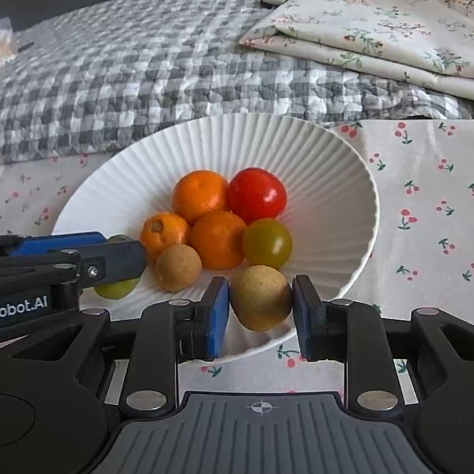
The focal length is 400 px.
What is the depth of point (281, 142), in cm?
30.1
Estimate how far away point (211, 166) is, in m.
0.312
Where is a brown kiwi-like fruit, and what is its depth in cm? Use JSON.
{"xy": [261, 297], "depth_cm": 12.7}
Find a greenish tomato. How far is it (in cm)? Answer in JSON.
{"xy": [268, 243], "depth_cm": 22.1}
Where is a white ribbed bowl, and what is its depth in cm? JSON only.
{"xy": [331, 153], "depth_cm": 27.1}
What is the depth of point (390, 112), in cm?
31.6
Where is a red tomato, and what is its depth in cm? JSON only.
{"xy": [257, 194], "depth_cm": 25.0}
